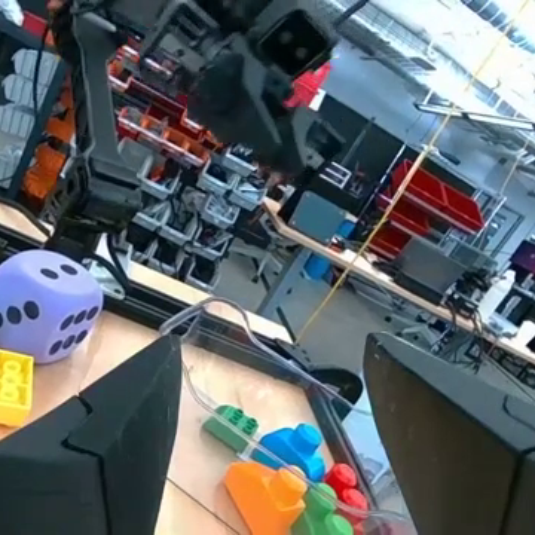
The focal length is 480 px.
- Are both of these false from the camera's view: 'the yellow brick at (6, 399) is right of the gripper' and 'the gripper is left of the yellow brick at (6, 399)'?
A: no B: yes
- B
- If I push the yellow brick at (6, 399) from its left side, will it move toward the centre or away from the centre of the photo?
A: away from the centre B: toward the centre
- B
